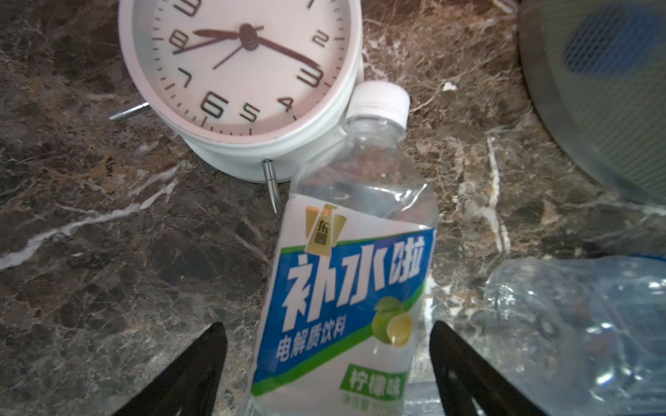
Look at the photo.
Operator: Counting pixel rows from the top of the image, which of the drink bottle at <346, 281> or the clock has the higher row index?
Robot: the drink bottle
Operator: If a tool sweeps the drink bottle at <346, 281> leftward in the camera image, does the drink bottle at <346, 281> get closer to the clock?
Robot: yes
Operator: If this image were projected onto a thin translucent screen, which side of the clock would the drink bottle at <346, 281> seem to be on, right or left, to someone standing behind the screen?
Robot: left
